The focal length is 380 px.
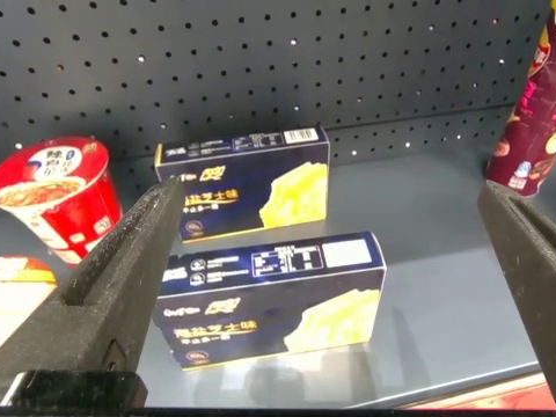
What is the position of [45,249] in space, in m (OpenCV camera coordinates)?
(-0.245, 0.044, 0.419)

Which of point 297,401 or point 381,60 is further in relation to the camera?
point 381,60

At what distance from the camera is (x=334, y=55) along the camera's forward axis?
0.398m

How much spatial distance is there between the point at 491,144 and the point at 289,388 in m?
0.429

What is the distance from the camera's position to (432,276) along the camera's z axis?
36.6 centimetres

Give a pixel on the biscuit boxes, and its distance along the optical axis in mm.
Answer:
(278,302), 260 mm

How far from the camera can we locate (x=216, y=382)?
30.5 cm

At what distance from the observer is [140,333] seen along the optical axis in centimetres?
9.0

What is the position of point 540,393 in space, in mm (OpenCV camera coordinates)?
(212, 149, 293)

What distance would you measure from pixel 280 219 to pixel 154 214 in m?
0.317

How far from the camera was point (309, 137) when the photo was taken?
36.6 centimetres

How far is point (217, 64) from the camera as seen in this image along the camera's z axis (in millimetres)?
384

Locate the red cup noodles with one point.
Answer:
(53, 190)

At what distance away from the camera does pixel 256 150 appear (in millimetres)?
354

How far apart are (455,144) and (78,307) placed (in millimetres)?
523

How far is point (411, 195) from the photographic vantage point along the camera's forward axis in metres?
0.450

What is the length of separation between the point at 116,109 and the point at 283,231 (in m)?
0.211
